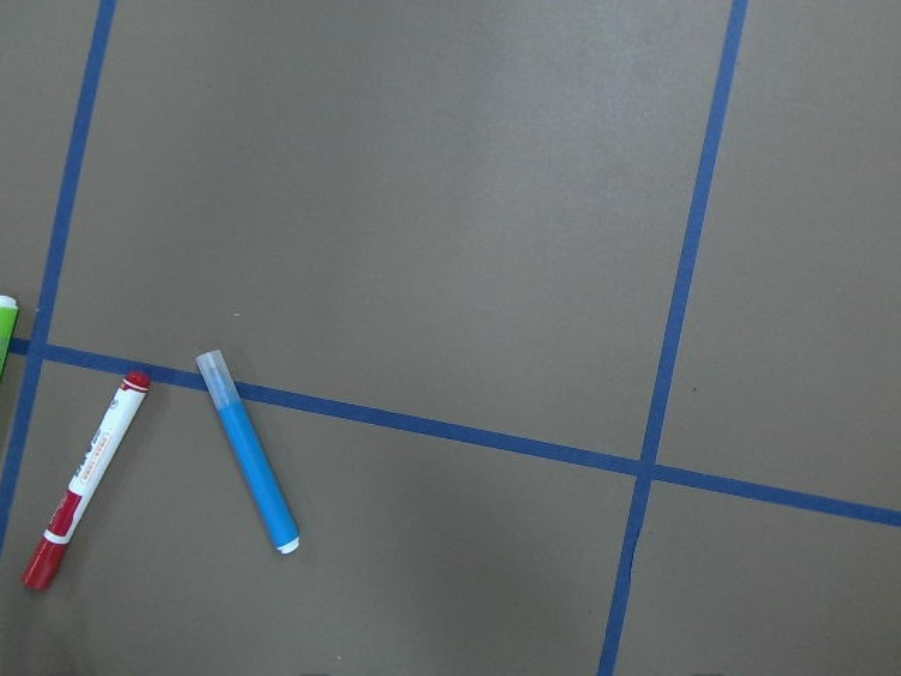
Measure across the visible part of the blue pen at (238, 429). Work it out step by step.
Physical span ≈ 13.3 cm
Endpoints: (206, 354), (292, 551)
Span in the image = √((292 - 206)² + (551 - 354)²) = 215 px
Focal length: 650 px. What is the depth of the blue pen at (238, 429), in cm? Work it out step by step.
Depth = focal length × physical span / span in the image = 650 × 13.3 / 215 = 40.2 cm
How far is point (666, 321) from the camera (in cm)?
42.1
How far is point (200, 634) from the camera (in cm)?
40.9
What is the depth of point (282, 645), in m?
0.41
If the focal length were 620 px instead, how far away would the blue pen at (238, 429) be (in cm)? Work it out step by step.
Depth = focal length × physical span / span in the image = 620 × 13.3 / 215 = 38.4 cm
